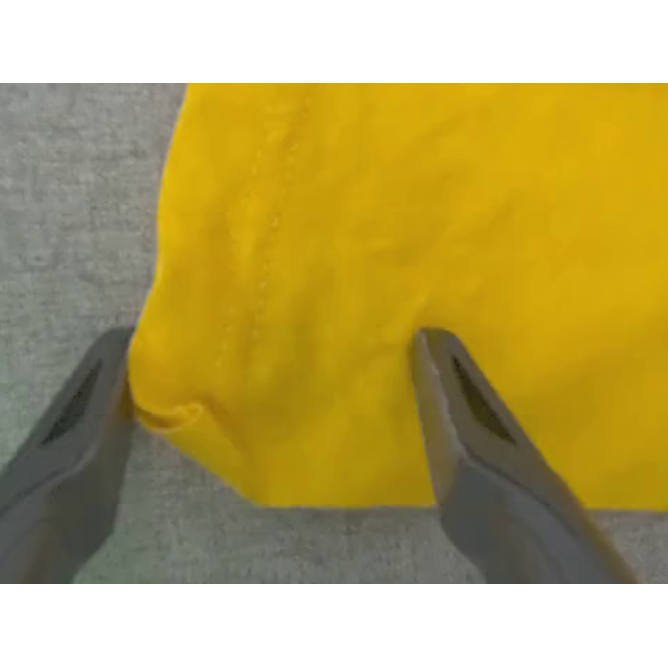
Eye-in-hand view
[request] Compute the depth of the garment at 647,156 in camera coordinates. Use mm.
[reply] Close to 121 millimeters.
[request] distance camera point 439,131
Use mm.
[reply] Estimated at 110 millimeters.
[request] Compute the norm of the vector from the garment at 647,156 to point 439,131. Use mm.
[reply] They're about 39 millimeters apart.
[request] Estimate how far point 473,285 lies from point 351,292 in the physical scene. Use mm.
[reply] I'd say 21 millimeters.
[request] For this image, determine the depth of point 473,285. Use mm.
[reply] 114 millimeters or so.
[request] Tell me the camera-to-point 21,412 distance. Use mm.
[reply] Close to 98 millimeters.
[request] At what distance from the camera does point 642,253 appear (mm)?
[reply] It's about 120 millimeters away.
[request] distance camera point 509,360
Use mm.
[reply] It's about 116 millimeters away.
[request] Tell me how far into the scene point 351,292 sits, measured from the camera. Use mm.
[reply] Maybe 108 millimeters.
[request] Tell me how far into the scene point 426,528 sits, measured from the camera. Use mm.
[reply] Looks like 118 millimeters.
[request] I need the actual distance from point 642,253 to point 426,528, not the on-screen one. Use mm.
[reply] Around 59 millimeters.
